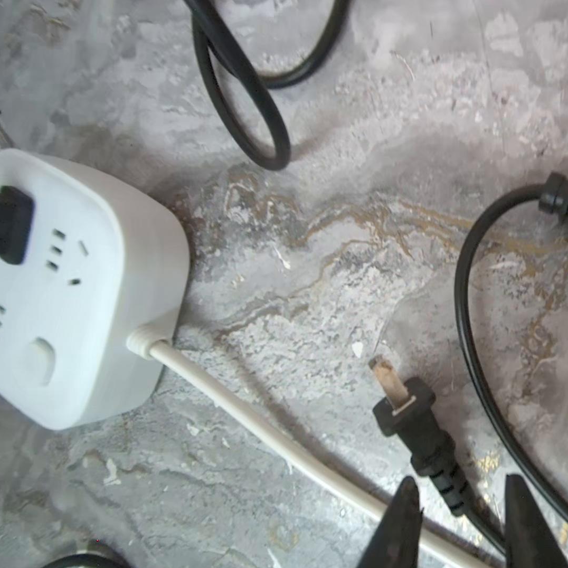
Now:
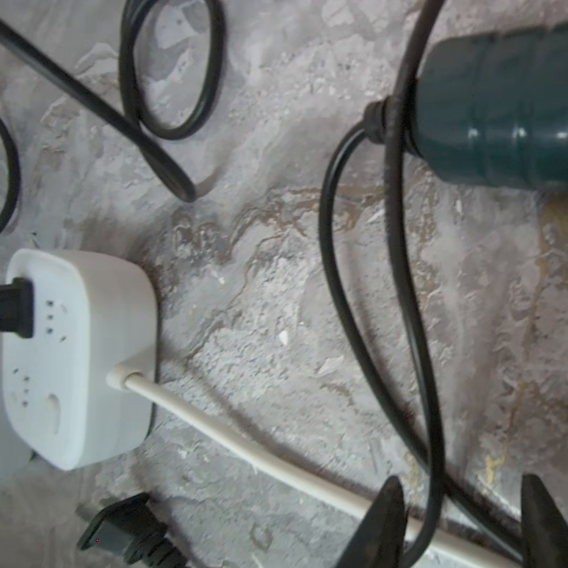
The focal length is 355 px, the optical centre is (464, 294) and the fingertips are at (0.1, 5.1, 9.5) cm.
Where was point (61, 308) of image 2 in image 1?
[78, 246]
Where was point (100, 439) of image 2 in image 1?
[102, 404]
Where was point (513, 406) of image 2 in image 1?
out of view
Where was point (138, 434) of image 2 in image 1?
[140, 398]
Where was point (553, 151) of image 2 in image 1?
out of view
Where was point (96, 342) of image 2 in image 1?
[124, 299]
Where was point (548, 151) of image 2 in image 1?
out of view
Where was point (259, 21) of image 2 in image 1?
[401, 0]
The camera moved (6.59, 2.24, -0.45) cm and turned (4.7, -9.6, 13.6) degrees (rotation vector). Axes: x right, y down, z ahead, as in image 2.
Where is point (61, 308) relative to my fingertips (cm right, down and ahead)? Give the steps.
In image 1: (78, 246)
Lens distortion: small
With the camera's turn undone = (78, 246) rotated by (-4.7, 9.6, -13.6) degrees = (190, 352)
Disparity in x = 190 − 61 = 129 px
Pixels from centre = 190 − 464 = -274 px
Depth = (focal length × move right − pixels from centre × move ahead) ÷ disparity = (355 × 6.59 − (-274) × (-0.45)) ÷ 129 = (2339.45 − 123.3) ÷ 129 = 2216.15 ÷ 129 = 17.2 cm
Right of the camera = (x − centre x) × depth ÷ focal length = (61 − 464) × 17.2 ÷ 355 = -19.5 cm
Down from the camera = (y − centre y) × depth ÷ focal length = (308 − 294) × 17.2 ÷ 355 = 0.7 cm
From the fingertips = (right, down, depth) − fingertips = (-19.5, 0.7, 17.2) − (0.1, 5.1, 9.5) = (-19.6, -4.4, 7.7) cm
Would the fingertips close on that exact spot? no
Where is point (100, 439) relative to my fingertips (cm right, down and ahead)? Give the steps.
In image 1: (102, 404)
Lens distortion: small
With the camera's turn undone = (102, 404) rotated by (-4.7, 9.6, -13.6) degrees = (230, 488)
Disparity in x = 230 − 100 = 130 px
Pixels from centre = 230 − 464 = -234 px
Depth = (focal length × move right − pixels from centre × move ahead) ÷ disparity = (355 × 6.59 − (-234) × (-0.45)) ÷ 130 = (2339.45 − 105.3) ÷ 130 = 2234.15 ÷ 130 = 17.2 cm
Right of the camera ≈ -17.7 cm
Down from the camera ≈ 6.6 cm
From the fingertips = (right, down, depth) − fingertips = (-17.7, 6.6, 17.2) − (0.1, 5.1, 9.5) = (-17.8, 1.5, 7.7) cm
Would the fingertips close on that exact spot? no
